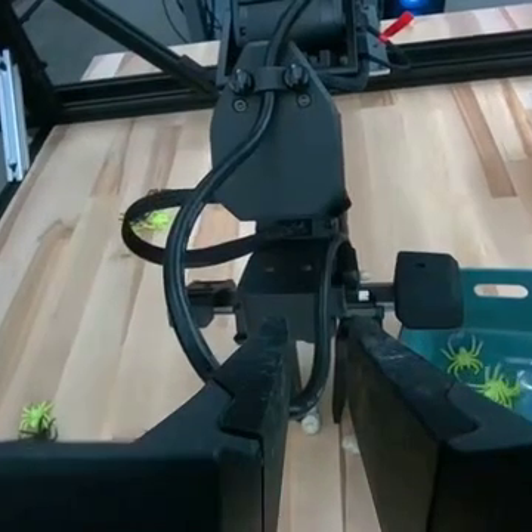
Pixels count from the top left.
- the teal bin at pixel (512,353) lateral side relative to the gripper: right
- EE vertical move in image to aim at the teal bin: down
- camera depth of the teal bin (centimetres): 33.8
